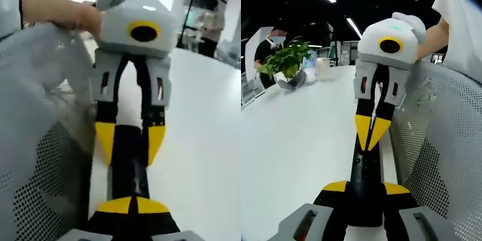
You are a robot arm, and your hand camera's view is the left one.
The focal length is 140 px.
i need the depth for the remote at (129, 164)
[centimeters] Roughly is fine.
Somewhere near 14 centimeters.
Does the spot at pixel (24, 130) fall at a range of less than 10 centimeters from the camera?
no
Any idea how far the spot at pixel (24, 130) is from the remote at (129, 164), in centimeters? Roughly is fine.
They're about 13 centimeters apart.
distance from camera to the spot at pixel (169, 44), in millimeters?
I'd estimate 117 millimeters.
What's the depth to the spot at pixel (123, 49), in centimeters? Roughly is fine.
14 centimeters.
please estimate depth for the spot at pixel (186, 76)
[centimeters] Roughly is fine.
About 37 centimeters.
